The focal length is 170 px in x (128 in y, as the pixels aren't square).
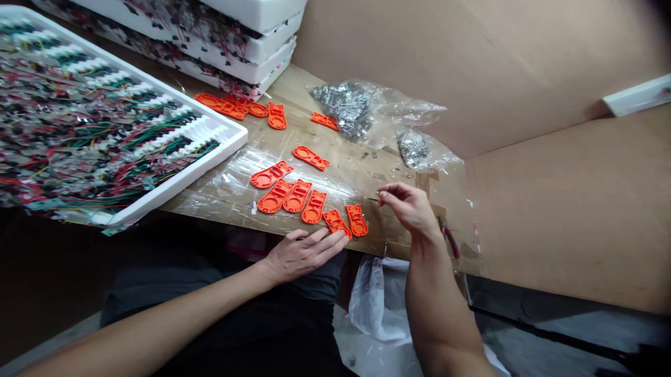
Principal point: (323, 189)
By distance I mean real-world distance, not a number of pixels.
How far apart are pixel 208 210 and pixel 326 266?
0.953 ft

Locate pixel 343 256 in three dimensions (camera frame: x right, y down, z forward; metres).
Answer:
(0.051, 0.225, 0.422)

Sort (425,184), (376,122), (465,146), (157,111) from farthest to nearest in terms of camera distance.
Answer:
1. (465,146)
2. (425,184)
3. (376,122)
4. (157,111)

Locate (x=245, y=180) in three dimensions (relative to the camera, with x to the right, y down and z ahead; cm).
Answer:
(-14.4, -2.3, 30.2)

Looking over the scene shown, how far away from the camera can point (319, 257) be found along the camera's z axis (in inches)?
11.57

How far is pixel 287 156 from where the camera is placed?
36.0 cm

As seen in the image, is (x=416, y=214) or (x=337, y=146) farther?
(x=337, y=146)

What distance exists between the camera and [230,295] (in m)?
0.247

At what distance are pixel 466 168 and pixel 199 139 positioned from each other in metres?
0.940

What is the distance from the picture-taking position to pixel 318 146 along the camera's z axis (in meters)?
0.407

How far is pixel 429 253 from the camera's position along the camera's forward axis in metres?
0.301

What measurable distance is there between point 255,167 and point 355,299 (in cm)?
63.6

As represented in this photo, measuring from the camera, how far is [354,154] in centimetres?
44.9

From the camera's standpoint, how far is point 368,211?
404 millimetres

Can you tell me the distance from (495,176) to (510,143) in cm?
17.6

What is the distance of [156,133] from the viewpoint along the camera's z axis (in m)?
0.244

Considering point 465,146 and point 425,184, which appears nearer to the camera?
point 425,184

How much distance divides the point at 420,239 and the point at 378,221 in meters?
0.104

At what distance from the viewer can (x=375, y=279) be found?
0.529 m

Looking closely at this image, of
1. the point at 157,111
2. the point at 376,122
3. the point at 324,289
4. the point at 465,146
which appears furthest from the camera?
the point at 465,146

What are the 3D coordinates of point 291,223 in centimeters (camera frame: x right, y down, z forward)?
(-6.0, 8.5, 31.2)

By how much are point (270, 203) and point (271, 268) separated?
0.506ft
